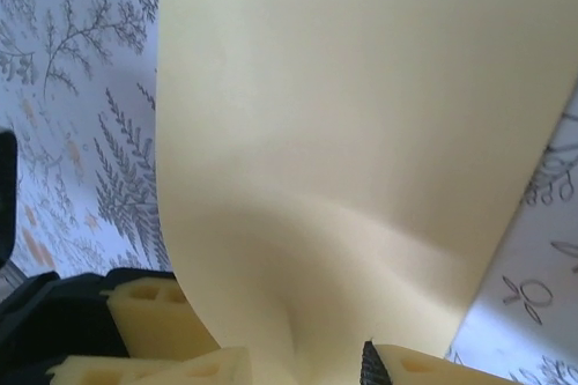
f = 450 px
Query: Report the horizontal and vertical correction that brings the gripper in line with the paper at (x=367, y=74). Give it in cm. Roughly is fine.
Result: 1 cm to the right, 5 cm up
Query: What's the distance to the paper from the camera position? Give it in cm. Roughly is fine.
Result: 10 cm
